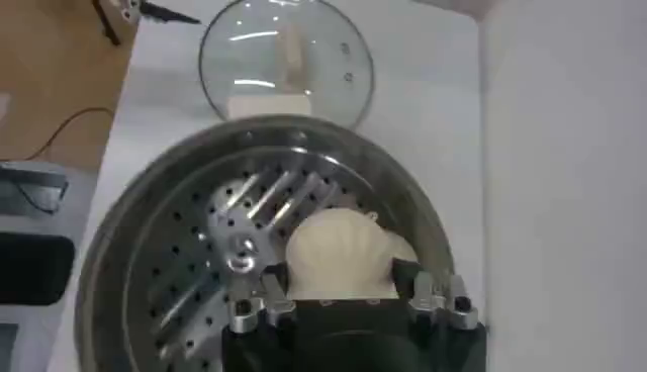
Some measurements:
viewer distance to the spot at (554,324)	16 in
range to the spot at (256,39)	22 in
depth to the spot at (497,179)	21 in
